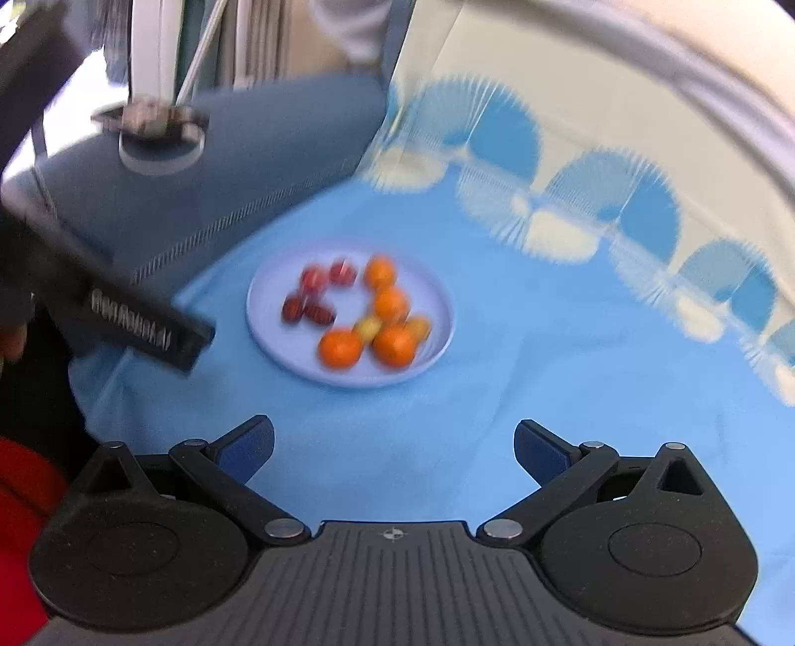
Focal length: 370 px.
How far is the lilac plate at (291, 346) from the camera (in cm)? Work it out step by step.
Real span ≈ 19.8 cm
Edges: (246, 307), (454, 324)
Span in pixels = √((454 − 246)² + (324 − 307)²) = 209 px
Distance from the camera = focal length × real span / span in pixels = 370 × 19.8 / 209 = 35.1 cm
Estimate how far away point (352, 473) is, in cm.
26.0
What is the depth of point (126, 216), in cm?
25.3
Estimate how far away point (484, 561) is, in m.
0.049
